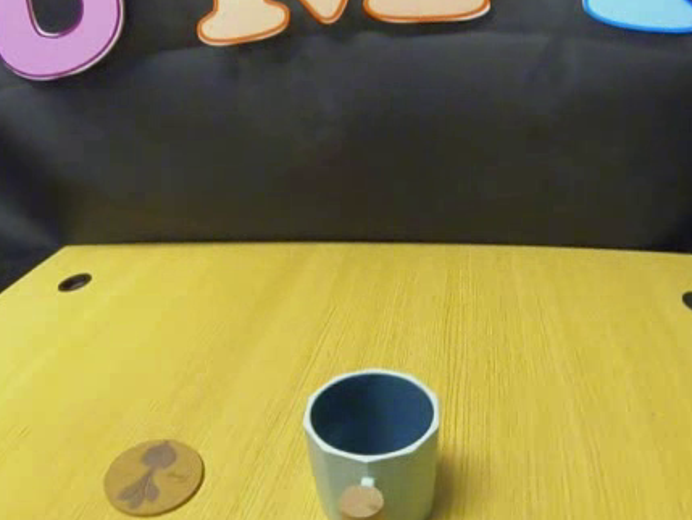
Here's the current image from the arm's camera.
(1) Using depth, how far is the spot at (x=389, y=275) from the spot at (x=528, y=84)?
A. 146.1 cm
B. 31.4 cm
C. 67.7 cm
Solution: B
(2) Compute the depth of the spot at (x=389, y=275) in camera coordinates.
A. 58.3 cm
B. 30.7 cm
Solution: A
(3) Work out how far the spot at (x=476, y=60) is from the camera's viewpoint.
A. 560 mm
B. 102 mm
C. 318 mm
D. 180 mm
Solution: A
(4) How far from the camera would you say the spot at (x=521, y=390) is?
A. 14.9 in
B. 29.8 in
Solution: A
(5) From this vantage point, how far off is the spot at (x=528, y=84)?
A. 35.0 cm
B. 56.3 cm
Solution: B
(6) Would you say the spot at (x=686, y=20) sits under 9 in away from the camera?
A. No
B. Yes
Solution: A
